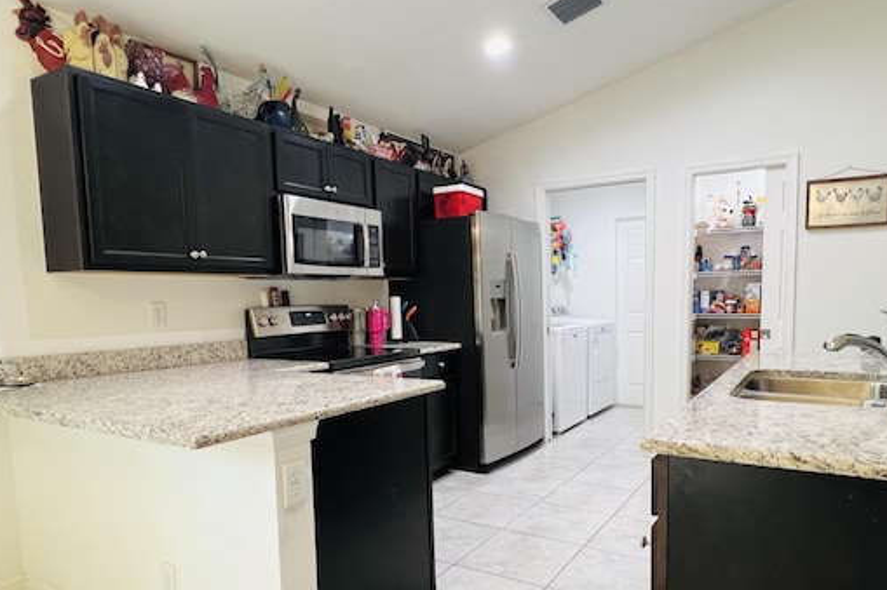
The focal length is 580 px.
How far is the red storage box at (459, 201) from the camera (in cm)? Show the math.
Edge pixels: (433, 203), (485, 198)
Real size ≈ 36.8 cm
Apparent size = √((485 - 433)² + (203 - 198)²) = 52 px
Distance = focal length · real size / apparent size = 580 · 36.8 / 52 = 410.5 cm
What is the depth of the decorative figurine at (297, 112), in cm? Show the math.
Edge pixels: (295, 88), (304, 133)
Real size ≈ 24.7 cm
Apparent size = √((304 - 295)² + (133 - 88)²) = 46 px
Distance = focal length · real size / apparent size = 580 · 24.7 / 46 = 311.4 cm
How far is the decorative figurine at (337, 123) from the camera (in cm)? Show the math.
Edge pixels: (330, 105), (335, 144)
Real size ≈ 23.0 cm
Apparent size = √((335 - 330)² + (144 - 105)²) = 39 px
Distance = focal length · real size / apparent size = 580 · 23.0 / 39 = 342.1 cm
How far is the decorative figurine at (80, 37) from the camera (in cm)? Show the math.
Edge pixels: (79, 11), (82, 69)
Real size ≈ 22.5 cm
Apparent size = √((82 - 79)² + (69 - 11)²) = 58 px
Distance = focal length · real size / apparent size = 580 · 22.5 / 58 = 225.0 cm
